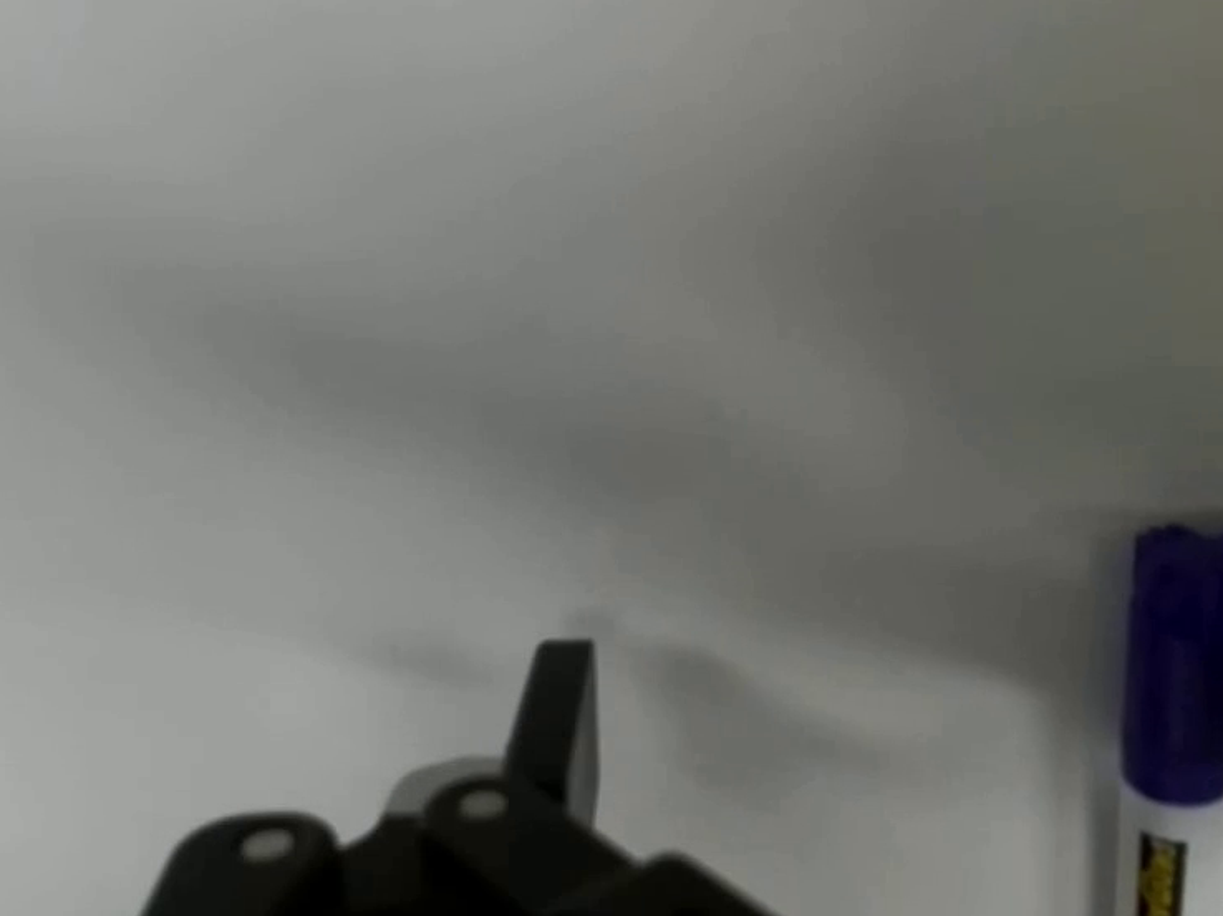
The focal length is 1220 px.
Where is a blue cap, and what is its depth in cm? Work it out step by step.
Position in the image: (1198, 602)
Edges: (1184, 804), (1206, 533)
Size in pixels = √((1206 − 1184)² + (804 − 533)²) = 272 px
Physical size ≈ 3.9 cm
Distance = focal length × physical size / size in pixels = 1220 × 3.9 / 272 = 17.5 cm
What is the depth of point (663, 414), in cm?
16.1
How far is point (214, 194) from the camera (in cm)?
14.8
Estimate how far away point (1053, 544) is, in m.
0.168
